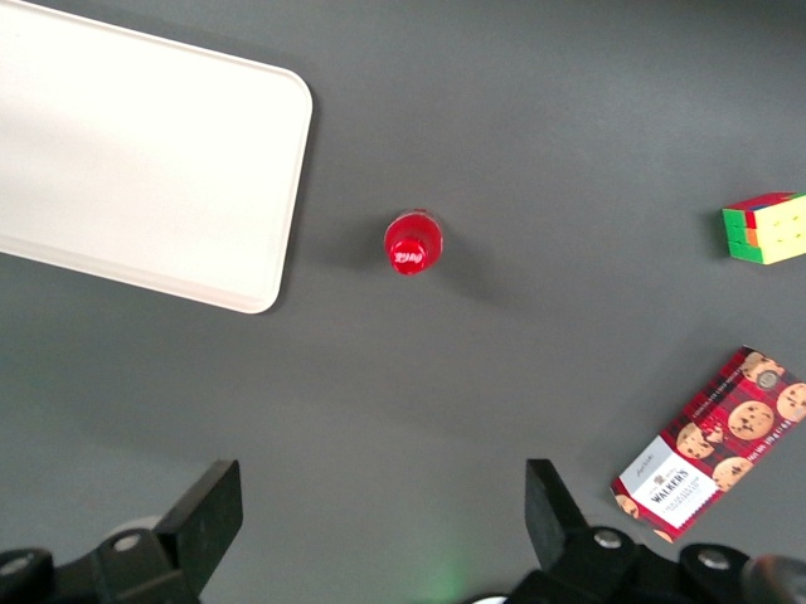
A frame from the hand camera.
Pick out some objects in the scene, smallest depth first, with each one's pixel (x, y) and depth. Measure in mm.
1. red bottle: [413, 242]; 360 mm
2. rubik's cube: [770, 228]; 470 mm
3. white tray: [163, 165]; 530 mm
4. red cookie box: [733, 422]; 538 mm

